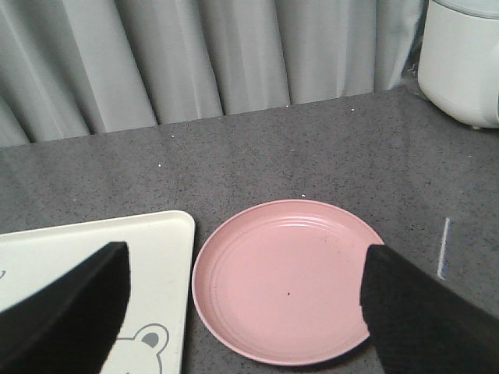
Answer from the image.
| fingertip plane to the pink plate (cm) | 24.8 |
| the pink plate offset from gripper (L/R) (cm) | right: 3.3 |
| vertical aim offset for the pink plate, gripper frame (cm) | down: 17.6 |
